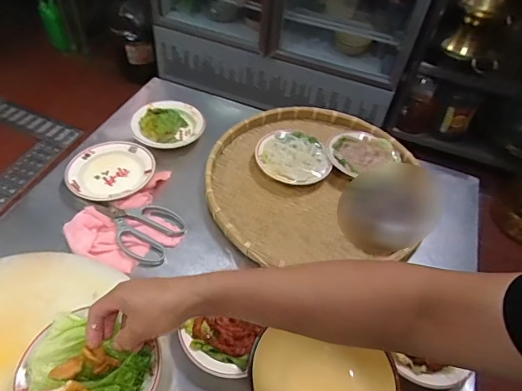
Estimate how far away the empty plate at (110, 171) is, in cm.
72.7
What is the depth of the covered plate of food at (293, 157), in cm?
79.8
